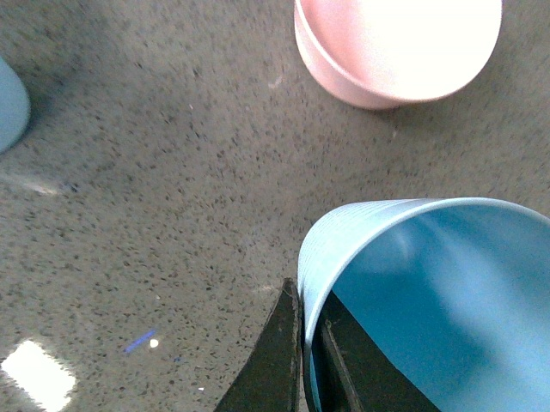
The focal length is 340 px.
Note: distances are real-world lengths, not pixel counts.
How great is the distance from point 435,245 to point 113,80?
0.19m

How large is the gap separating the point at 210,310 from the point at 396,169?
14.7 cm

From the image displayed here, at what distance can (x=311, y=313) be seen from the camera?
0.254 feet

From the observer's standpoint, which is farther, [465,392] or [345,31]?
[345,31]

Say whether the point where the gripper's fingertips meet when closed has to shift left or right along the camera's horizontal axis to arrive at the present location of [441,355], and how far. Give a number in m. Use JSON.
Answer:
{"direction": "right", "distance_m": 0.056}

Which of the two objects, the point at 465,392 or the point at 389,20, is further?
the point at 389,20

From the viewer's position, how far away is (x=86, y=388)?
17.9 cm

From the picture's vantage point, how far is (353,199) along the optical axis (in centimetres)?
21.7

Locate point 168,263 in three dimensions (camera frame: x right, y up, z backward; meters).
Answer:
(-0.060, -0.030, -0.192)

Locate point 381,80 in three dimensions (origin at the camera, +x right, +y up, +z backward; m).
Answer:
(0.068, 0.083, -0.217)

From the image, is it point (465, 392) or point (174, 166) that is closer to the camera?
point (465, 392)

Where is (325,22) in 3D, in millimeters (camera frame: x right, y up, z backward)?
(32, 119, -215)

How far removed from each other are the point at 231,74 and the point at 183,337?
0.517ft

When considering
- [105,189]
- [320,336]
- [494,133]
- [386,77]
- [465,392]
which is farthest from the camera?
[494,133]

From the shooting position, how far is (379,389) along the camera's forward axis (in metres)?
0.06

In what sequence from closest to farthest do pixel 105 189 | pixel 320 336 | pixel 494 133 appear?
pixel 320 336, pixel 105 189, pixel 494 133

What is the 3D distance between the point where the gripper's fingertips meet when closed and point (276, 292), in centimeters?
10.6

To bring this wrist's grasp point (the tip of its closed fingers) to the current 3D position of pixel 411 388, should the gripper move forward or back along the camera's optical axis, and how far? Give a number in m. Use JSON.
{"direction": "back", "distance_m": 0.039}

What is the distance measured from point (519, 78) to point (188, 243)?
0.870ft

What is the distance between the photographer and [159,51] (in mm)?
201

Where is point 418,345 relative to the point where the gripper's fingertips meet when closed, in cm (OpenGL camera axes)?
(5.0, -3.3, -3.7)

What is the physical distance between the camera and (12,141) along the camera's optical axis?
0.583 ft

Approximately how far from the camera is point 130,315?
0.19m

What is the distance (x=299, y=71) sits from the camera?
0.22 m

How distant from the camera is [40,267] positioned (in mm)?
179

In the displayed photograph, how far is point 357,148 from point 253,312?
0.12 m

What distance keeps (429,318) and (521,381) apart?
38mm
